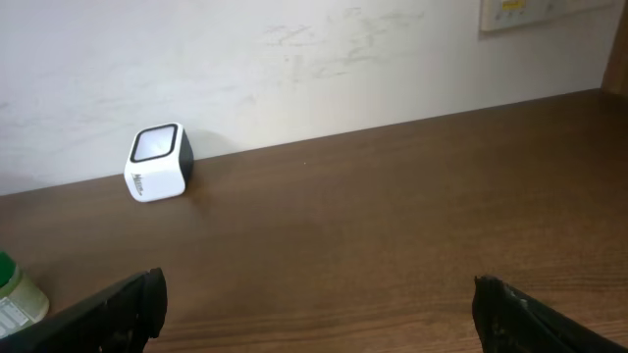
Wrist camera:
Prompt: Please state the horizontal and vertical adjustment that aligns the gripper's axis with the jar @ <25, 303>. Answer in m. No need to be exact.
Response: 0.28 m left; 0.17 m down

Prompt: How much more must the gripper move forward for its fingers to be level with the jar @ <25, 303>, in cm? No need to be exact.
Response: Roughly 16 cm

